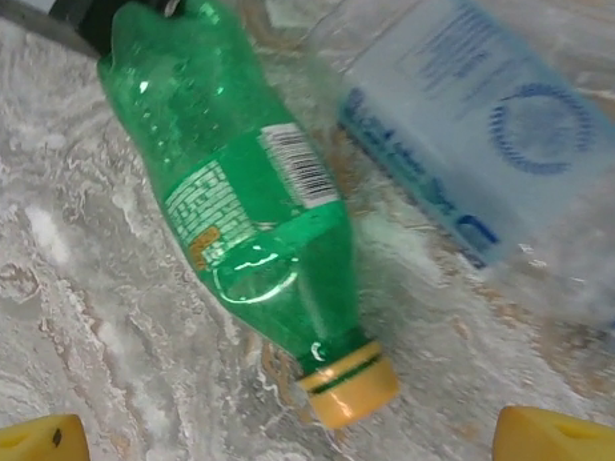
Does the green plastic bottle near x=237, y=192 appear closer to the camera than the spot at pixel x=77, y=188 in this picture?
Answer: yes
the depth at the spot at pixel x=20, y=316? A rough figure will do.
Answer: 0.23 m
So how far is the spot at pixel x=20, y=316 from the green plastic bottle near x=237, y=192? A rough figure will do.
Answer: 0.14 m
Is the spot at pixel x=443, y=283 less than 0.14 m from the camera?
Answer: no
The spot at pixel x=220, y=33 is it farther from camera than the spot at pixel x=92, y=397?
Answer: no
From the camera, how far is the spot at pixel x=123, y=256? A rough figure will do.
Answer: 0.23 m
